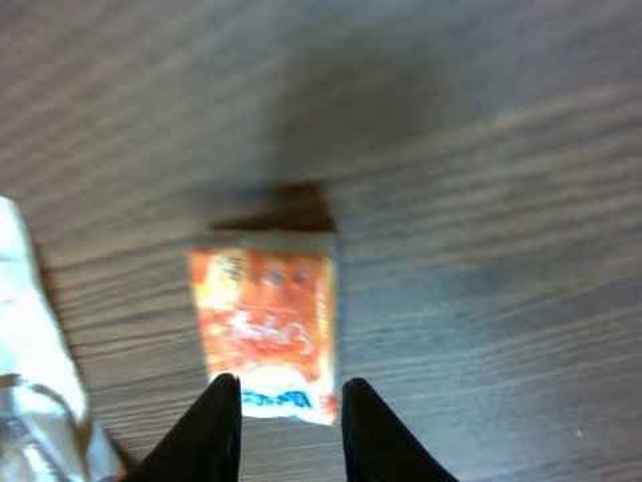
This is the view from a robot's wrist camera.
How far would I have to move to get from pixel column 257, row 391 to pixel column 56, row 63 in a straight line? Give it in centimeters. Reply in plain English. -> ~14.5 centimeters
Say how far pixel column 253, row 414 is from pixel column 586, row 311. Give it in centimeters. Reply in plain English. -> I'd say 13.8 centimeters.
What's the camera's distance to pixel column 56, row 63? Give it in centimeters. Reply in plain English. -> Roughly 15.2 centimeters.
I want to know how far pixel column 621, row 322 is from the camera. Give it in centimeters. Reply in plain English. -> 17.4 centimeters.
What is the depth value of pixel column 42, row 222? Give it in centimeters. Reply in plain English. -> Depth: 17.7 centimeters.
